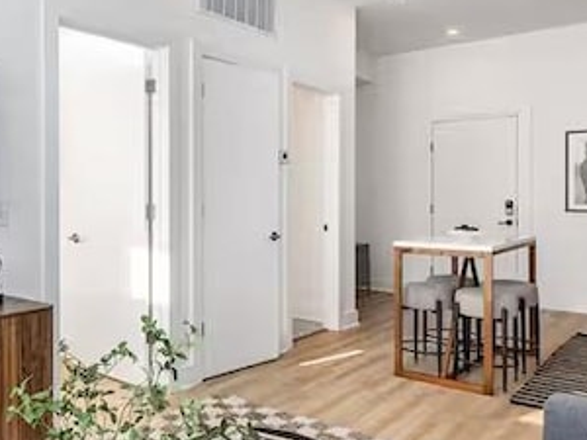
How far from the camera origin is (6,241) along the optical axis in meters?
2.88

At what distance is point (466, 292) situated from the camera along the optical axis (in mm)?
4524

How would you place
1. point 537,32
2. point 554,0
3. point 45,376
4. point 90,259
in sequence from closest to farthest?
point 45,376
point 90,259
point 554,0
point 537,32

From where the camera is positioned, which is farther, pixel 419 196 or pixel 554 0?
pixel 419 196

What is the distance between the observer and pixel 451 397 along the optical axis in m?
4.14

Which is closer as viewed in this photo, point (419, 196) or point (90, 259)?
point (90, 259)

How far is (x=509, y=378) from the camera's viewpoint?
4.66 m

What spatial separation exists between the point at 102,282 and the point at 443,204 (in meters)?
4.65

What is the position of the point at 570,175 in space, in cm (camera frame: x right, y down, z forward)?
(268, -46, 707)

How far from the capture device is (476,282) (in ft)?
17.0

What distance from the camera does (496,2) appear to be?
6.07 m

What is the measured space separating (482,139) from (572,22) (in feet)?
4.59

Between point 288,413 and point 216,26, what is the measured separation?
8.08 feet

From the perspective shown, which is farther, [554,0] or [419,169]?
[419,169]

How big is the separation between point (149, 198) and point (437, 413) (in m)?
2.05

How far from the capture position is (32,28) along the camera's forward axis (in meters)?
2.96

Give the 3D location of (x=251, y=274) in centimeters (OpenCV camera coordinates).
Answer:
(-31, 39, 462)

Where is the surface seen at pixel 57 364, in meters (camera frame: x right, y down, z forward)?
(-1.23, 0.76, 3.26)

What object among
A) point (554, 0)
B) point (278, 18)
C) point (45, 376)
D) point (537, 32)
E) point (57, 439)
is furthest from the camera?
point (537, 32)

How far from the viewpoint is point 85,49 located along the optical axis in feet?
13.6

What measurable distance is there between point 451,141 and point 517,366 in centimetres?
341

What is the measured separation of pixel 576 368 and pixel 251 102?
114 inches

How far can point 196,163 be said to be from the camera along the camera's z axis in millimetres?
4078
